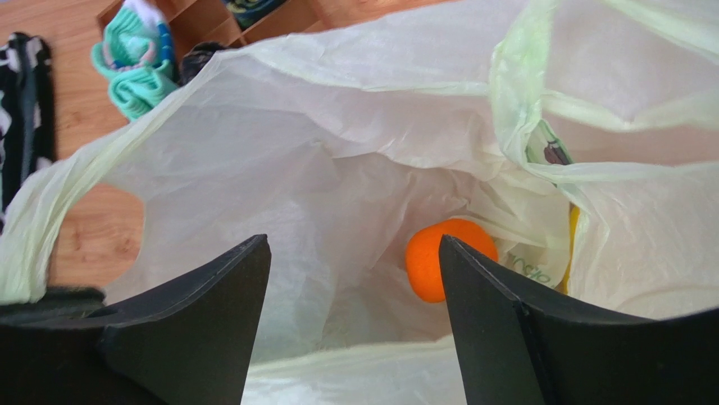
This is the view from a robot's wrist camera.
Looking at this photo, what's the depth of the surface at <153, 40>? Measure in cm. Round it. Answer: The camera is 39 cm from the surface at <153, 40>.
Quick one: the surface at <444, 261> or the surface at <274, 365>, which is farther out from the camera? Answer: The surface at <274, 365>.
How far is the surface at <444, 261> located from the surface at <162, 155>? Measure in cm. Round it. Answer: About 17 cm.
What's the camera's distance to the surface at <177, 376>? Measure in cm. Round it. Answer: Looks like 7 cm.
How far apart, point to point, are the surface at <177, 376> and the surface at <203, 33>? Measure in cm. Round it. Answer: Straight line: 49 cm.
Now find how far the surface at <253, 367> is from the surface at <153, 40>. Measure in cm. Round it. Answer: About 37 cm, straight-line.
